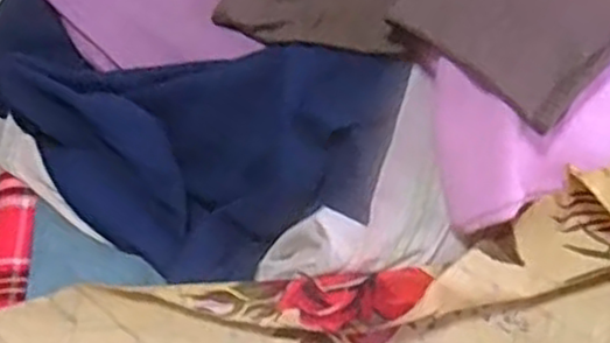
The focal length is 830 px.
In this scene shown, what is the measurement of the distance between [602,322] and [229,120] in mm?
332

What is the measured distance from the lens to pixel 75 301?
64.4 centimetres

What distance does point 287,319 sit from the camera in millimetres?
628

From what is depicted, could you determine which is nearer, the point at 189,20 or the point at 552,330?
the point at 552,330

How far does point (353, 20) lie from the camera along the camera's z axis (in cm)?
69.5

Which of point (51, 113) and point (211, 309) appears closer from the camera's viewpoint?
point (211, 309)

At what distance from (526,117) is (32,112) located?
0.41 meters

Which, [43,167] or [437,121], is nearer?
[437,121]

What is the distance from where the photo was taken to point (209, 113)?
2.276 feet

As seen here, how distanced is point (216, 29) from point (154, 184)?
0.16 m

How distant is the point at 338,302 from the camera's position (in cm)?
64.2

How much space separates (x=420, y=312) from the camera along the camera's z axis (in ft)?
2.04

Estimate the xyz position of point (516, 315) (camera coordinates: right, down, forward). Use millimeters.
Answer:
(165, 113, 657)

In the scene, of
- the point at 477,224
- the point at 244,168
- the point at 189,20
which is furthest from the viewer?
the point at 189,20

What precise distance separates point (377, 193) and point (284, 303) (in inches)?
4.38

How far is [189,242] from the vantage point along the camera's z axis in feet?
2.26

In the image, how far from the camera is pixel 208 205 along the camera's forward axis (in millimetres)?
691

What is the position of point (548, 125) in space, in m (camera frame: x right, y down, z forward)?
(0.175, -0.033, 0.603)

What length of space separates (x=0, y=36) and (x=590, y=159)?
22.50 inches

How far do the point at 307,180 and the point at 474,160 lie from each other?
13.1 centimetres

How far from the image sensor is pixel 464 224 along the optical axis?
2.045 ft

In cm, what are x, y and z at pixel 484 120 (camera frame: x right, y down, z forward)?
(13.4, -3.8, 62.2)

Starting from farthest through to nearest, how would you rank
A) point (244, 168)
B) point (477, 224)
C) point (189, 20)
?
point (189, 20), point (244, 168), point (477, 224)
